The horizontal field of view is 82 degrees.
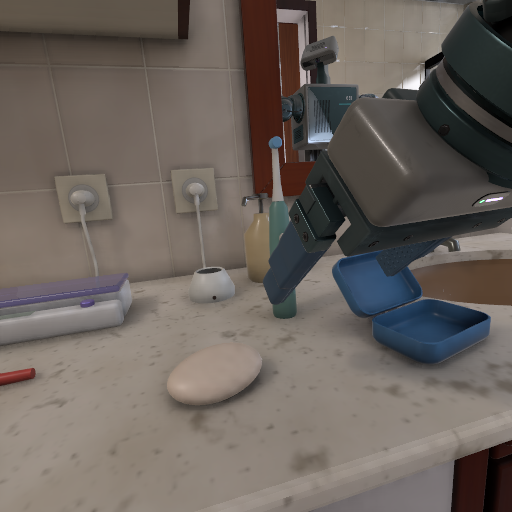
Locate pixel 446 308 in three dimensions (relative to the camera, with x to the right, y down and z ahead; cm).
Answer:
(20.6, 5.7, 31.4)

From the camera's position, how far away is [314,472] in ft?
0.522

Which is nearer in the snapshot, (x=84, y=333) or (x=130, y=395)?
(x=130, y=395)

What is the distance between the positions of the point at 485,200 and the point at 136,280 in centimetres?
57.9

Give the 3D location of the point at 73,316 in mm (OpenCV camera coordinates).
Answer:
(-222, 74, 354)

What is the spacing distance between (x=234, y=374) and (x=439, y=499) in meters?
0.185

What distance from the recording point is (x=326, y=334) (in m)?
0.310

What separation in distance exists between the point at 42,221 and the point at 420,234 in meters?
0.610

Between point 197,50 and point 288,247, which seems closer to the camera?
point 288,247

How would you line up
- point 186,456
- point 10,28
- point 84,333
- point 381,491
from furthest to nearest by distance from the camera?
1. point 10,28
2. point 84,333
3. point 381,491
4. point 186,456

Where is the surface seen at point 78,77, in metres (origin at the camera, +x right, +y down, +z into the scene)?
(-0.307, -0.309, 0.503)

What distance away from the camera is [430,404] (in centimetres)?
20.1

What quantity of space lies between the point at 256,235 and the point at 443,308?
28.3 cm

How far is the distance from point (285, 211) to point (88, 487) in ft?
0.923

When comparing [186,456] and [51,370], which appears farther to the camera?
[51,370]

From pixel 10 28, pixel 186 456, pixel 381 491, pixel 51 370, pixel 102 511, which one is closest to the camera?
pixel 102 511

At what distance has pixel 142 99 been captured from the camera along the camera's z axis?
53.4cm

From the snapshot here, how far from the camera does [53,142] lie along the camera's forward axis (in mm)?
511

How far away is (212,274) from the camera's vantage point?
43.7 cm

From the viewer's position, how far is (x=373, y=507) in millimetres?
208

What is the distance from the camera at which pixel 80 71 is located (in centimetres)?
50.2

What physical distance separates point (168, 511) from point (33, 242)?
1.804 feet

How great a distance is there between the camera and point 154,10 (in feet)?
1.463
